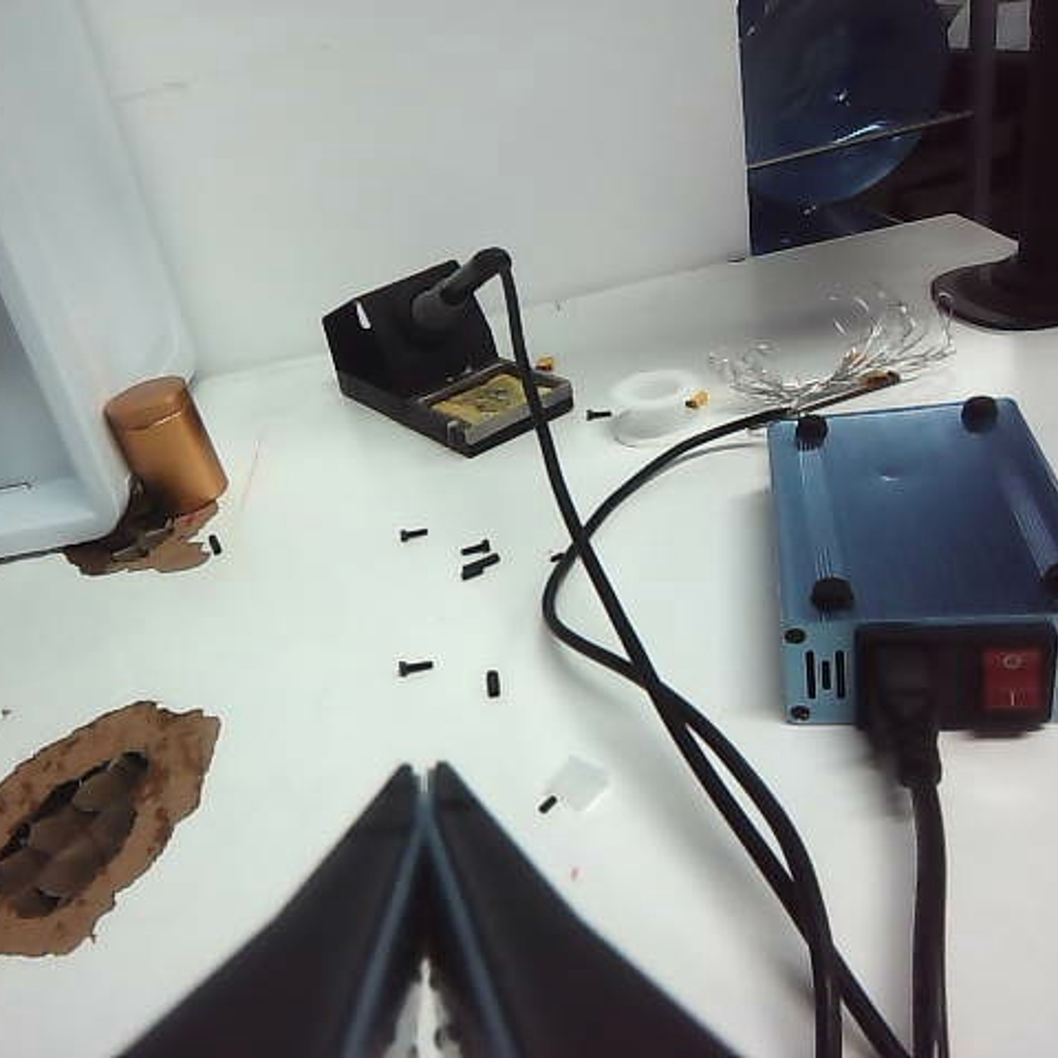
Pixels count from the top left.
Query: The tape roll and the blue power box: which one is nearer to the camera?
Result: the blue power box
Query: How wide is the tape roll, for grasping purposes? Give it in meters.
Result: about 0.036 metres
